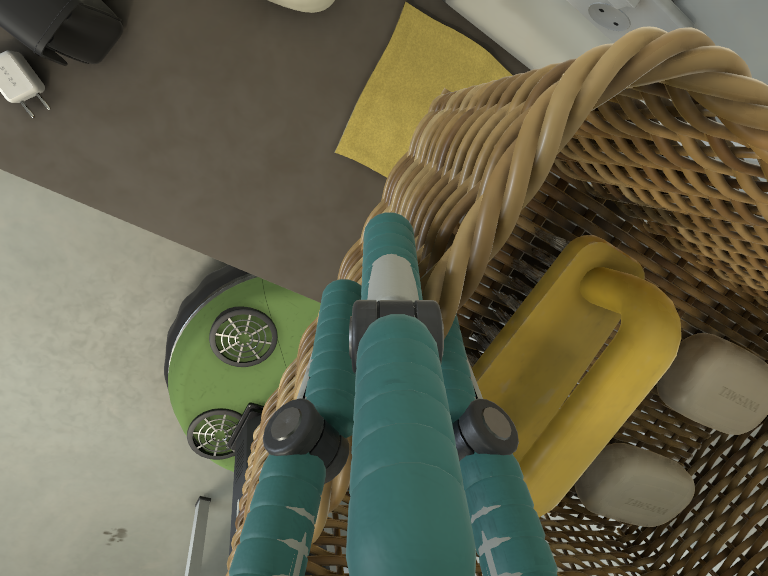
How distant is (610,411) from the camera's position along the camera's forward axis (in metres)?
0.192

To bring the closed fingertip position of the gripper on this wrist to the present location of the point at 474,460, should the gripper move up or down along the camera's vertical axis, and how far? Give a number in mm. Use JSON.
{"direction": "down", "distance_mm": 33}

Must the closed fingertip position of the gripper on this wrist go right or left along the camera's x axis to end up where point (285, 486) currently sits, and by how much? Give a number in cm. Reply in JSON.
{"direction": "left", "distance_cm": 2.1}

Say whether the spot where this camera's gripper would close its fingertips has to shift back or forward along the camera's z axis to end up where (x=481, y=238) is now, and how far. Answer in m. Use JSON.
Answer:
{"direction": "back", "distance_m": 0.027}

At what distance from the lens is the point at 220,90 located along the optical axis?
0.560 meters

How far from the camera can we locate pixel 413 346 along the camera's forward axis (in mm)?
72

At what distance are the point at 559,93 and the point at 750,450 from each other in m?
0.360

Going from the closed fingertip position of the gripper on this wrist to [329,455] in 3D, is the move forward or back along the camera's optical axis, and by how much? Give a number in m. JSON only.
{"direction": "back", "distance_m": 0.028}

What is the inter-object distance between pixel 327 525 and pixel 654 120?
22.7 centimetres

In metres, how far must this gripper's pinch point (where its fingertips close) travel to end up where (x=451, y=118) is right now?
0.080

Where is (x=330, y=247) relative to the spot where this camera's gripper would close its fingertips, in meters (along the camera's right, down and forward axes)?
(-0.077, -0.061, 0.535)

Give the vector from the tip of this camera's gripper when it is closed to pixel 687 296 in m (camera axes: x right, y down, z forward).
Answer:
(0.191, 0.002, 0.165)

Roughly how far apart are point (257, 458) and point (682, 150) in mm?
208

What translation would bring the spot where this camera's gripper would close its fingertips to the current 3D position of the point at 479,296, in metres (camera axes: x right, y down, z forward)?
(0.052, 0.001, 0.128)

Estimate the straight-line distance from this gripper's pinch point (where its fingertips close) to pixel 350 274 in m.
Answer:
0.074

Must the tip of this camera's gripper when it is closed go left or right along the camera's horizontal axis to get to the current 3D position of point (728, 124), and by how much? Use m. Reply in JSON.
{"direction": "right", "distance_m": 0.083}

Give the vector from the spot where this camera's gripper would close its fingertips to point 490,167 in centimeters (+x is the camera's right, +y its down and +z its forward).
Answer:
(2.5, -3.3, -1.7)

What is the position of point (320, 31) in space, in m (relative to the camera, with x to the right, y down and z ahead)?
(-0.076, -0.309, 0.562)

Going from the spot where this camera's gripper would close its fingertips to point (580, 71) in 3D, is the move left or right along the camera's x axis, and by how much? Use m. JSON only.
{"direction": "right", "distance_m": 0.039}

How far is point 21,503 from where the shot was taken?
1.256 m
